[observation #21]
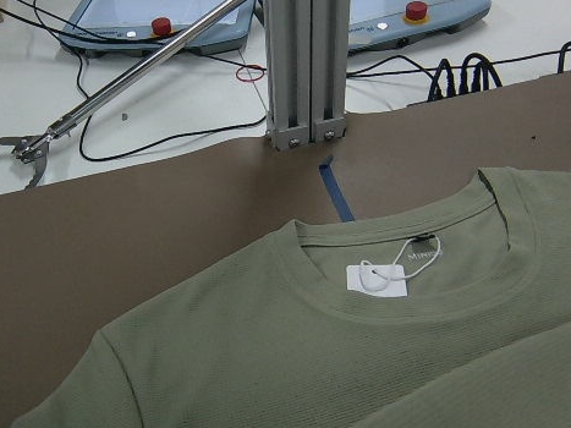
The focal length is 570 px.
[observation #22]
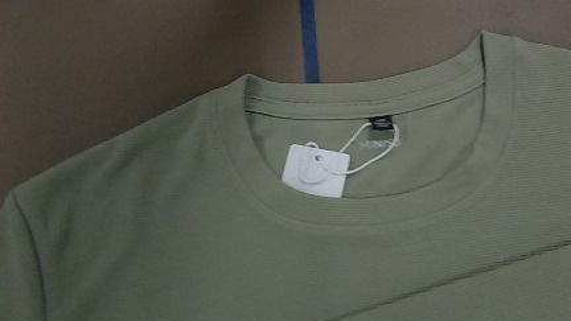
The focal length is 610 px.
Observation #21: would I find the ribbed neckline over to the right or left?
Right.
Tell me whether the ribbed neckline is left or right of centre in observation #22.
Right.
